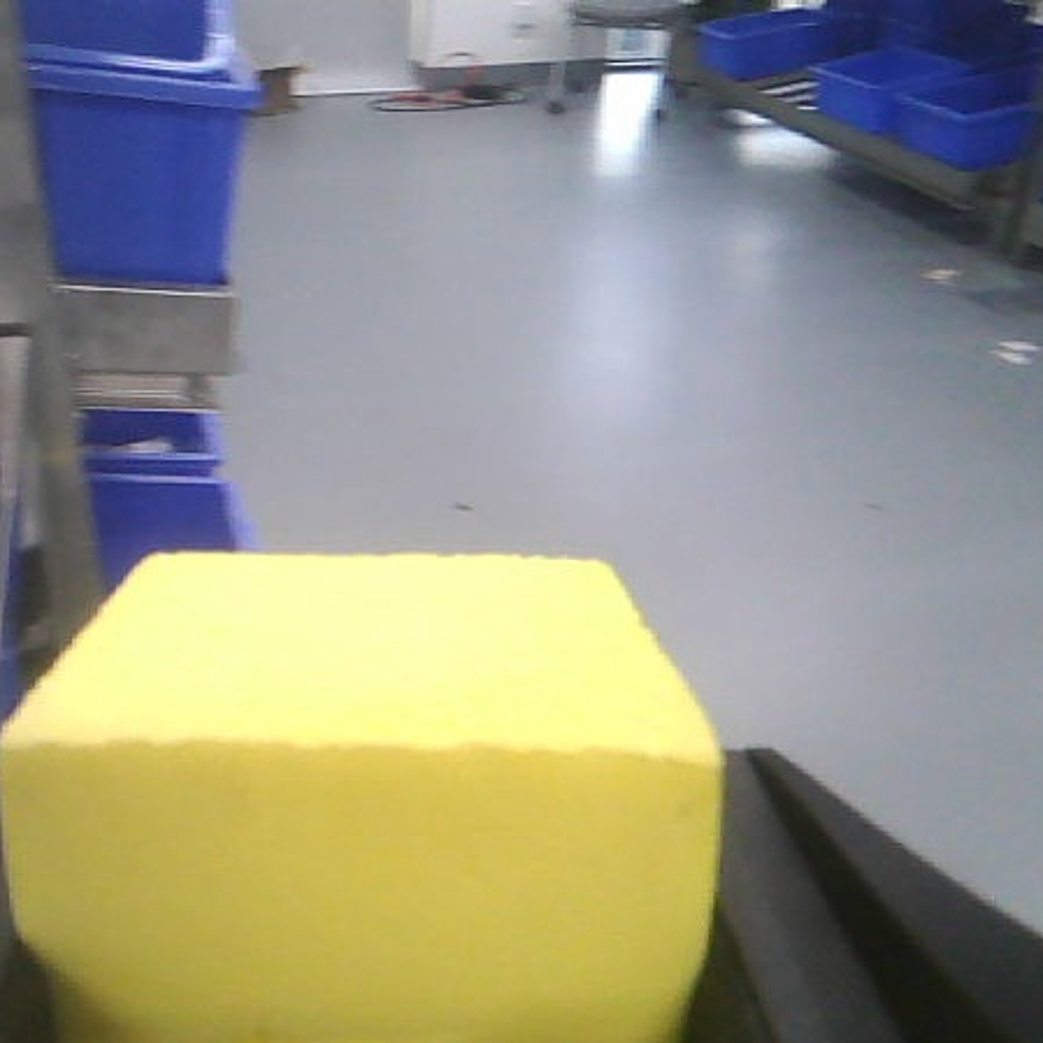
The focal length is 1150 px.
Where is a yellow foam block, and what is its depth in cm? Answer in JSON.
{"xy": [358, 802], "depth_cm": 8.0}
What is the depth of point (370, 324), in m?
2.799
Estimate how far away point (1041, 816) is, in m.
1.374
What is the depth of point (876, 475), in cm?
201.3
